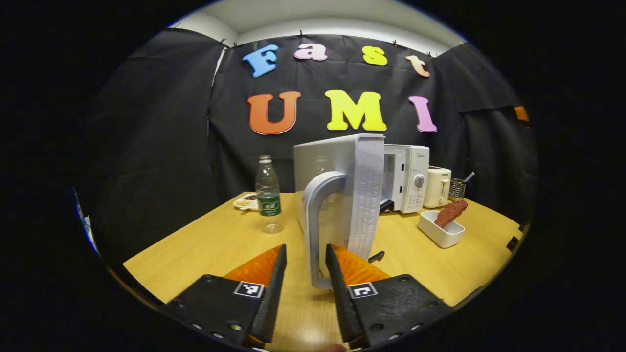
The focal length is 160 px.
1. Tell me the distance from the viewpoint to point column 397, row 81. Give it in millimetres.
734
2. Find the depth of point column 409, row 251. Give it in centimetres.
25.1
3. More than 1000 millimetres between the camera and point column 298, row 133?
No
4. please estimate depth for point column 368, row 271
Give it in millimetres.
87
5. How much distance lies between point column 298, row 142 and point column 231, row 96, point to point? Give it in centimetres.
54.6
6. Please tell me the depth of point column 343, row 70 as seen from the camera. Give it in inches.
29.6
